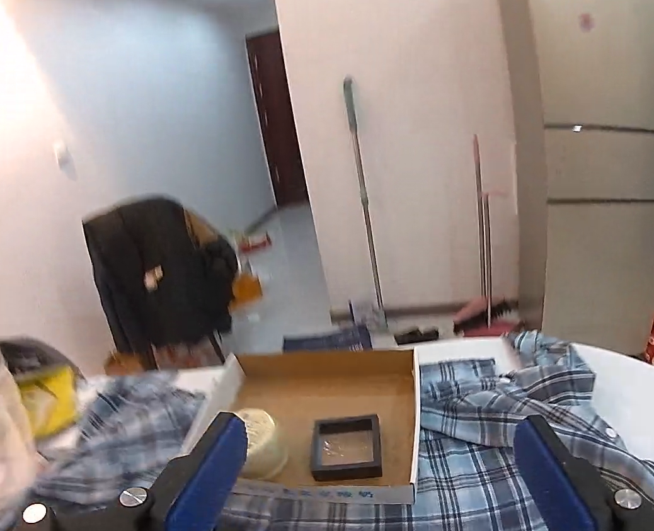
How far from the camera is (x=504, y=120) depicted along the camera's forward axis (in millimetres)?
1434

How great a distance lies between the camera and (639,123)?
2.900ft

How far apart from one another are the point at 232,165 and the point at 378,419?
362.0 centimetres

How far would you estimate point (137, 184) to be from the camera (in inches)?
92.31

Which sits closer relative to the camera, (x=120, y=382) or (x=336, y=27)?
(x=120, y=382)

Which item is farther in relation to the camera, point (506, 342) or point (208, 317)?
point (208, 317)

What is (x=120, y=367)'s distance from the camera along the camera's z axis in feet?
5.717

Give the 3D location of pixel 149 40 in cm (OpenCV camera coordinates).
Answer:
(-139.1, -173.0, 236.1)

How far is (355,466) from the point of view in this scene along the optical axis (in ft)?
1.074

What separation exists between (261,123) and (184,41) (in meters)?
1.569

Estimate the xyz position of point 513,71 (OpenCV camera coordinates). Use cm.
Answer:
(69.5, -79.4, 126.4)

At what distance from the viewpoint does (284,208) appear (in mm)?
4601

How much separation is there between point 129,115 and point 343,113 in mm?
1591

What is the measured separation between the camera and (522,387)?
0.380 meters

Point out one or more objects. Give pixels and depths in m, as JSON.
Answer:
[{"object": "round tub", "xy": [261, 439], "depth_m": 0.345}, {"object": "soft checked cloth", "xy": [511, 497], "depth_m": 0.270}]

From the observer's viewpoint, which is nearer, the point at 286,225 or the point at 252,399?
the point at 252,399

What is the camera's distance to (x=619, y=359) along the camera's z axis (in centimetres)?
38.8

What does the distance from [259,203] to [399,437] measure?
13.240 ft
